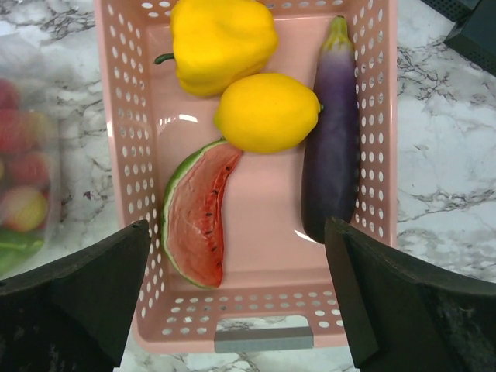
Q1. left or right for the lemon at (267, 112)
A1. Right.

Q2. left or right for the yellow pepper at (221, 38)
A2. Left.

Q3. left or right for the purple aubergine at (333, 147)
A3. Right.

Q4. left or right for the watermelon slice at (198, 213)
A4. Left.

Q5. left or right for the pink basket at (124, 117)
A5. Left.

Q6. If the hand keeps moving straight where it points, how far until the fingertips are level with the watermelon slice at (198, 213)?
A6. 3.4 in.

